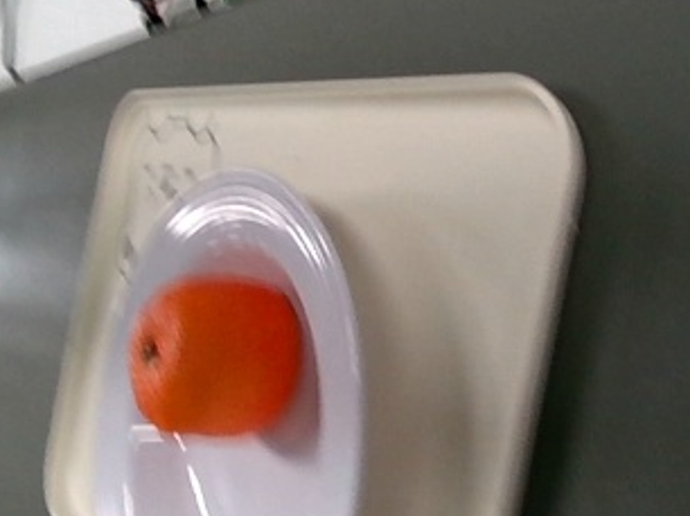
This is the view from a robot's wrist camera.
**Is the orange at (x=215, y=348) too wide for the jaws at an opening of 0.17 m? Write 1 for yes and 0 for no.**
0

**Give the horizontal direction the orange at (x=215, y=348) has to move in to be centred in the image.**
right

